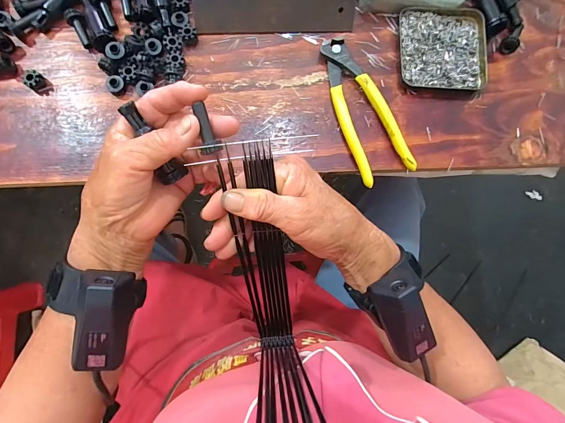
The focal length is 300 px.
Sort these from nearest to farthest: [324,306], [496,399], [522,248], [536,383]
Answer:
[496,399]
[324,306]
[536,383]
[522,248]

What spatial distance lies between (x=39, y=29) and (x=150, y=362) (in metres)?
0.432

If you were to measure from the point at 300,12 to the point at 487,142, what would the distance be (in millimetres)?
252

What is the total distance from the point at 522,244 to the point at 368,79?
1.034 metres

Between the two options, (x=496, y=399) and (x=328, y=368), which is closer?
(x=328, y=368)

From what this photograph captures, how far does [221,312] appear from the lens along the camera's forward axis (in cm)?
48.5

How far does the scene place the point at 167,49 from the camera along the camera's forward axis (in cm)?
32.6

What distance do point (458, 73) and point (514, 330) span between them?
3.286ft

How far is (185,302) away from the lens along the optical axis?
0.473 metres

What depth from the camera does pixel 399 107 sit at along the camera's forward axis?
34.4 centimetres

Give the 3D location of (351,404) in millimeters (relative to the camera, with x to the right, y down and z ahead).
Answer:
(46, 130, 205)

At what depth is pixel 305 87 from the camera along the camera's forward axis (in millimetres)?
341

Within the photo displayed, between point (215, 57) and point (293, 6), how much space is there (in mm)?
101

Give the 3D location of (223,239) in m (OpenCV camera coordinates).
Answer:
(-0.051, 0.024, 0.258)

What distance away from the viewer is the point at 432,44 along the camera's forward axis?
1.138 ft

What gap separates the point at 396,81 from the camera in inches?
13.61

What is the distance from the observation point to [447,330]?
267 millimetres

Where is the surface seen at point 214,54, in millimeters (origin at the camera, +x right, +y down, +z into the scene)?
(-76, -175, 340)

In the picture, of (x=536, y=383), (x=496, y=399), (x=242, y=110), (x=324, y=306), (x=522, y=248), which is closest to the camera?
(x=496, y=399)

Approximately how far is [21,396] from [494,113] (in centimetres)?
51.0

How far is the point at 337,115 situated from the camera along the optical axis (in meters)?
0.330

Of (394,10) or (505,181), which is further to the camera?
(505,181)

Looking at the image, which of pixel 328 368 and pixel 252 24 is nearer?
pixel 328 368
